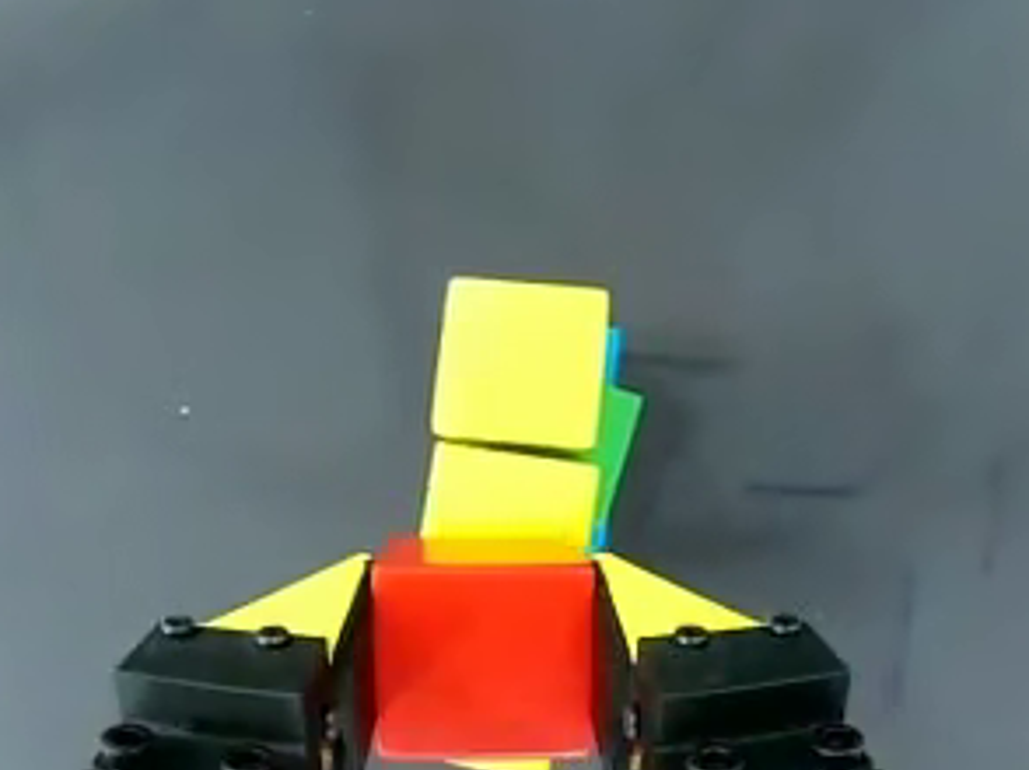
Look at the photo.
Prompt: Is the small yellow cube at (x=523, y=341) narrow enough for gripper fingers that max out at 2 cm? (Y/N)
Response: N

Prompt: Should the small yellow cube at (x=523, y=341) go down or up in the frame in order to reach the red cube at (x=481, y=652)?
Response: down

